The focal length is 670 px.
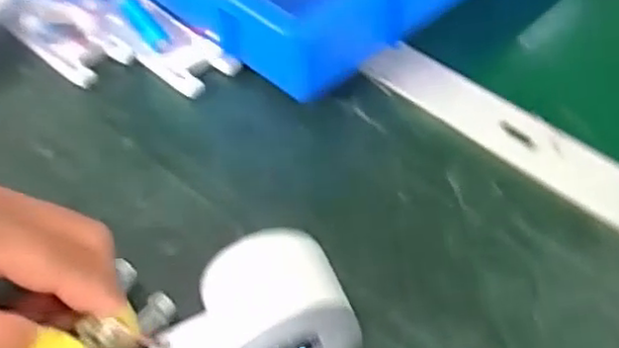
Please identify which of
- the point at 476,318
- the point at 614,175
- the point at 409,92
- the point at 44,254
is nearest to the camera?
the point at 44,254

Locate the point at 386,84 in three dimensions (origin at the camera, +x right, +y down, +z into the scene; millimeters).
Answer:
(52, -59, 443)

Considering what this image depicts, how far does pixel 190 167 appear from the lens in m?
0.410

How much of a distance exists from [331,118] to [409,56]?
0.244ft

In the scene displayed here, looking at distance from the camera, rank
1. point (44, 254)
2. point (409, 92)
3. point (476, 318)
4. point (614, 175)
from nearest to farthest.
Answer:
point (44, 254)
point (476, 318)
point (614, 175)
point (409, 92)

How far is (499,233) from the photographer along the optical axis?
0.370 meters

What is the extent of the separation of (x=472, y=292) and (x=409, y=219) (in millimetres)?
56

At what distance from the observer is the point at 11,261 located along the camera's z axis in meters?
0.292

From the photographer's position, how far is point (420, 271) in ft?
1.167

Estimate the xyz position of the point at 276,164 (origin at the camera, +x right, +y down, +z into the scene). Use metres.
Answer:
(-0.017, -0.005, 0.408)

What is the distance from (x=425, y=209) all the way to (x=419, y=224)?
0.011m

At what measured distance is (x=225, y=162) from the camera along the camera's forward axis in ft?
1.349

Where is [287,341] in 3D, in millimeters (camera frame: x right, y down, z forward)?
(-8, 70, 285)

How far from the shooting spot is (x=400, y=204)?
1.268ft

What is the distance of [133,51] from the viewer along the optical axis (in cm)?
46.1

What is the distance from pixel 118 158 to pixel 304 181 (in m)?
0.107

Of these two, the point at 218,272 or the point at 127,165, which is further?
the point at 127,165

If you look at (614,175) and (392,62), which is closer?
(614,175)

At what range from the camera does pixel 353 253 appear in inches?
14.39

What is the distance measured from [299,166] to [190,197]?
6.3 cm

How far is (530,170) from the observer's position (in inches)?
15.73

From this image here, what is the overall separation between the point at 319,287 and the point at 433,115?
0.162m

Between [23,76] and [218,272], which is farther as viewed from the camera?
[23,76]
